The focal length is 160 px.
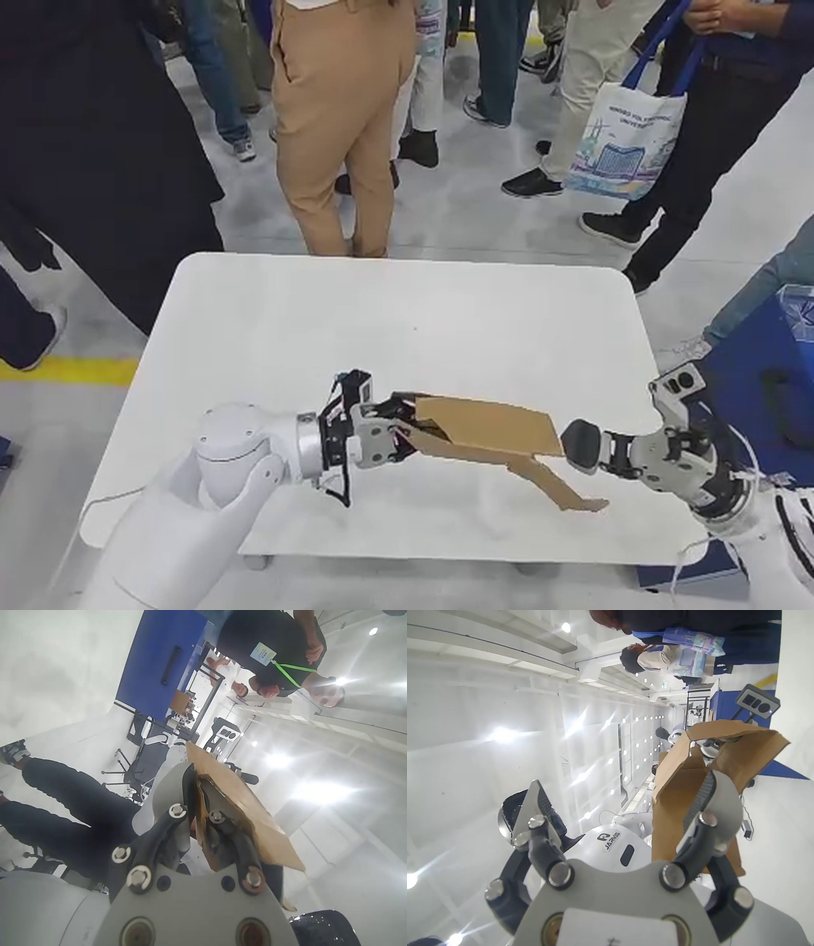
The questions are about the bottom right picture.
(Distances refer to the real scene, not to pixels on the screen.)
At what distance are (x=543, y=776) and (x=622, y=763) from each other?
3.514 m

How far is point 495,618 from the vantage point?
8.919 feet

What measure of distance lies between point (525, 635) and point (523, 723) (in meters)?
2.082

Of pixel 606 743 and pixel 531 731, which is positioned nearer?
pixel 531 731

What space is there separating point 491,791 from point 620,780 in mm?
4617

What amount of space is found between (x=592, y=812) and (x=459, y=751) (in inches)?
158.57

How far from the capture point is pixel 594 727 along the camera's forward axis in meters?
5.518

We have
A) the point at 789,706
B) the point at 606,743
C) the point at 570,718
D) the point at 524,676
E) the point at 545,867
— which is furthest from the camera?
the point at 606,743

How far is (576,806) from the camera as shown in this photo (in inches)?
202.09

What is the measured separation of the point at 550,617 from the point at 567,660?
1098 millimetres

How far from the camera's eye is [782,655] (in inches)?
18.03

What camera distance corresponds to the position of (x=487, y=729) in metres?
3.288

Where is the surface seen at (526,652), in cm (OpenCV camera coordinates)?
(-191.3, -287.4, 326.1)

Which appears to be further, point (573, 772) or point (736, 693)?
point (573, 772)

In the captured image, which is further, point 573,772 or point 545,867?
point 573,772

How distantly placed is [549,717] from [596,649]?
2254 mm

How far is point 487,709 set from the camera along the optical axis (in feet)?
10.635

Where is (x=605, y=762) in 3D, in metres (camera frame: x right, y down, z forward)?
(-0.090, -0.640, 6.037)

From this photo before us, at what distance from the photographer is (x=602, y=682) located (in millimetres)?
4987

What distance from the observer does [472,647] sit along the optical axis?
2.510 m

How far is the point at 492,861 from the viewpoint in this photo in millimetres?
3538

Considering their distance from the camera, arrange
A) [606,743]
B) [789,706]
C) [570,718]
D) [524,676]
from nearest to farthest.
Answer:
[789,706], [524,676], [570,718], [606,743]

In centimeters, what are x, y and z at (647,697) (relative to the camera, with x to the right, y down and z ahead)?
(182.4, -379.1, 690.0)
